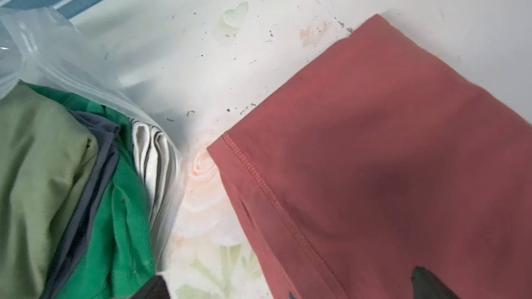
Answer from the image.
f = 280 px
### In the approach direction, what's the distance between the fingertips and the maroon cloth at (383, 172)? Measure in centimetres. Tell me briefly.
Roughly 8.5 cm ahead of the tips.

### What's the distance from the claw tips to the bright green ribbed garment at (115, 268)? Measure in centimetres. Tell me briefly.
The gap is 19.5 cm.

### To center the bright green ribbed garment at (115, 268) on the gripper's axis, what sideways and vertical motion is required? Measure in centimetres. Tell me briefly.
Move the gripper 13.7 cm left and 10.8 cm down.

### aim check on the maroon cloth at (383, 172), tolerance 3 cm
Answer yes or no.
no

